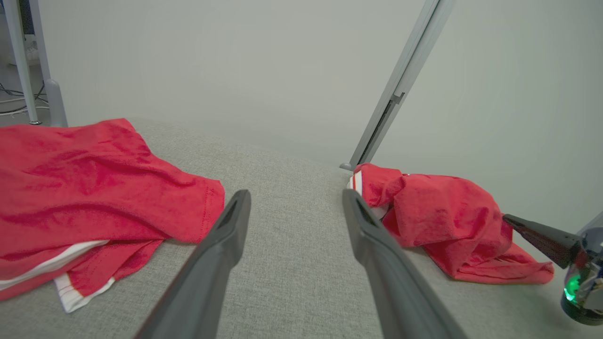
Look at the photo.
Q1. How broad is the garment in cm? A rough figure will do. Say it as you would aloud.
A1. Ten centimetres.

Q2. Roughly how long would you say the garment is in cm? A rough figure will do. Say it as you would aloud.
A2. Twenty-nine centimetres.

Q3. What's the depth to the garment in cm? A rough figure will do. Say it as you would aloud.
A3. Twenty-five centimetres.

